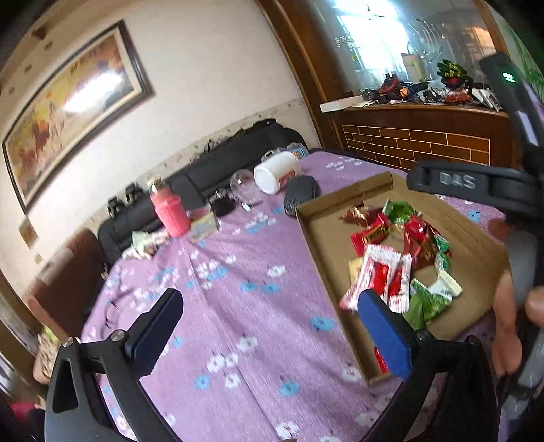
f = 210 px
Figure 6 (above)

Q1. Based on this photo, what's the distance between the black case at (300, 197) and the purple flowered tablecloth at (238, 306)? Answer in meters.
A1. 0.24 m

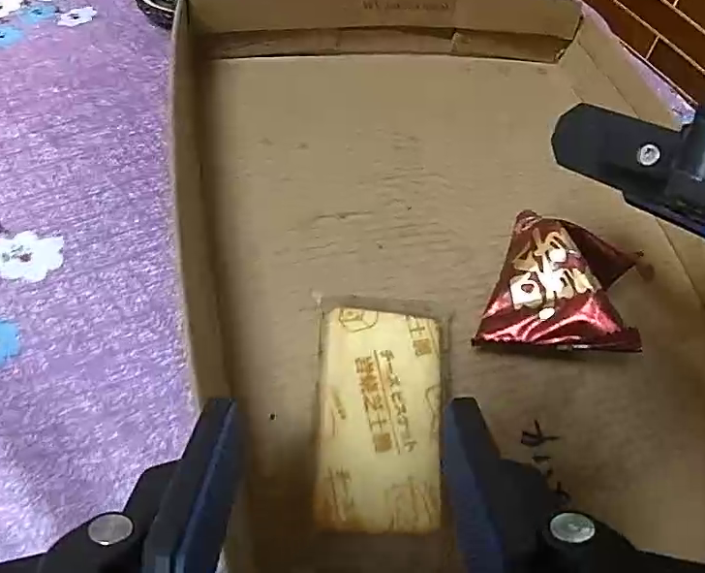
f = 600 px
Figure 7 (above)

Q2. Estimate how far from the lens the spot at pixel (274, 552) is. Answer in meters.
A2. 0.15 m

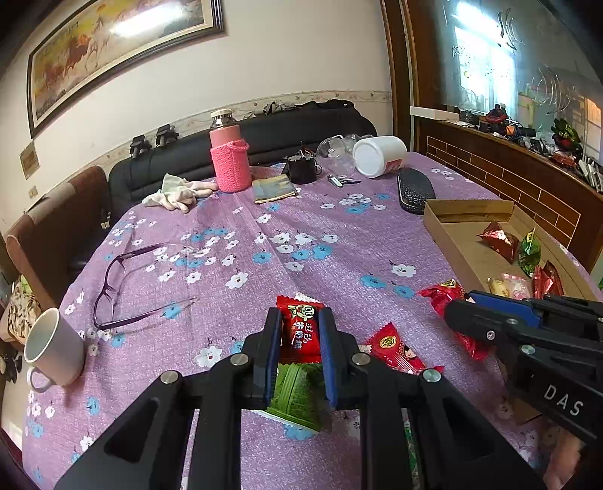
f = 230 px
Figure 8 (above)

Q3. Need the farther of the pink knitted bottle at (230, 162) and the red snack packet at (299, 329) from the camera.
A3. the pink knitted bottle

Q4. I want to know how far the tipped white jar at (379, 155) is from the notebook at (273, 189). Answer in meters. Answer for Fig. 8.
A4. 0.22 m

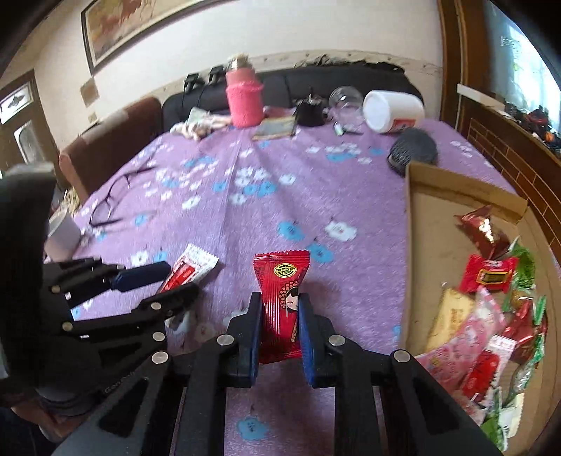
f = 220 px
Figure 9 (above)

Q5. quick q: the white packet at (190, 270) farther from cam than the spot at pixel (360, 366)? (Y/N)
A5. Y

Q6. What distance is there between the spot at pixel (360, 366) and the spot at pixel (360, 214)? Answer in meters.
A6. 0.17 m

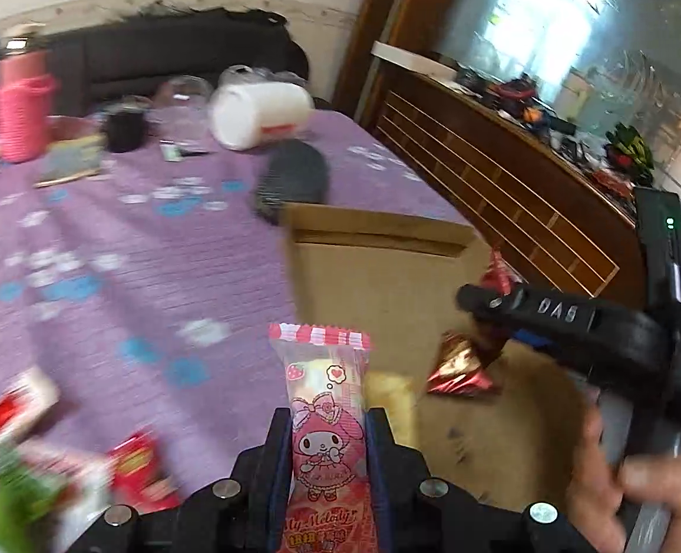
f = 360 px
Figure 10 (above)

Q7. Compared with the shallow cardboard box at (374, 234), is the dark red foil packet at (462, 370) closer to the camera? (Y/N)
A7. Y

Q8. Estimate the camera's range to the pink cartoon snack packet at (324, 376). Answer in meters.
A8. 0.12 m

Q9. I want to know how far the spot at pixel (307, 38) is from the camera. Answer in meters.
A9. 1.45 m

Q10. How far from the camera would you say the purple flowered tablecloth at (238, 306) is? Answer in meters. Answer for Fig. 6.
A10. 0.28 m

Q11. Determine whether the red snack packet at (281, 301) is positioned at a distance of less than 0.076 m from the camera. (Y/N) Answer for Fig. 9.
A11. N

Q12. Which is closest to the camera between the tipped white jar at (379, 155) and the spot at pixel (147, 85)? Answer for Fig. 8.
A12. the tipped white jar at (379, 155)

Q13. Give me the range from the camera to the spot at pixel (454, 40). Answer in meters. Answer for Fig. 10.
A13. 1.17 m

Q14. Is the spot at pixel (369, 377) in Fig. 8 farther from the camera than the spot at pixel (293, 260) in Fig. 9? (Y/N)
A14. N

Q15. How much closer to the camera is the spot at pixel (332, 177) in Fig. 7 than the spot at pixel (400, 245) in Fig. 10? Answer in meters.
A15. 0.13 m

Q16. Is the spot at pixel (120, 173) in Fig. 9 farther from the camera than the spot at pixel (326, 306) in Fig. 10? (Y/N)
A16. Y

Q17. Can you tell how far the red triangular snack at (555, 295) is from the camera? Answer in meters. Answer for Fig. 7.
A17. 0.18 m

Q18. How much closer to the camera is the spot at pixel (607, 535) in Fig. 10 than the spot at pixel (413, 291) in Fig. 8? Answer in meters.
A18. 0.11 m

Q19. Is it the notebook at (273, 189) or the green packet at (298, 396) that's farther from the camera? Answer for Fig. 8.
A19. the notebook

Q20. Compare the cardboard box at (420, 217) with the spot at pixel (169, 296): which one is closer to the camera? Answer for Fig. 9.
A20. the spot at pixel (169, 296)

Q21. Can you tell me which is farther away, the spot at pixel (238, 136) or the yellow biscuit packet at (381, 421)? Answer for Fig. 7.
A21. the spot at pixel (238, 136)

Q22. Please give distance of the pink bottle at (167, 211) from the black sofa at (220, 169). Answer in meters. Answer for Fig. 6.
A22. 0.99 m

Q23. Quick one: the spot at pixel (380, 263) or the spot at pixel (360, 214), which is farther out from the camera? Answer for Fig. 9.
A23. the spot at pixel (360, 214)

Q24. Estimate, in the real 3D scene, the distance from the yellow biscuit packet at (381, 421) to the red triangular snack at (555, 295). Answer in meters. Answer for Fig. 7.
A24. 0.07 m

